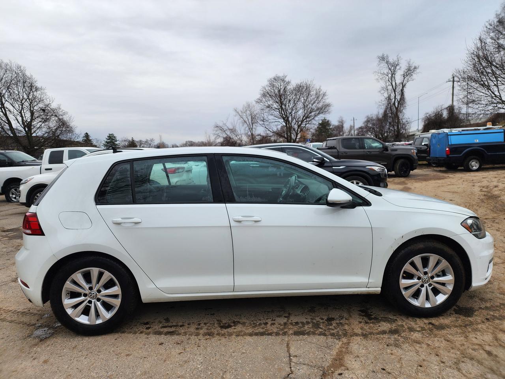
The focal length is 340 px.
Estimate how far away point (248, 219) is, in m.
2.488
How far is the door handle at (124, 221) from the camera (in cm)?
249.7
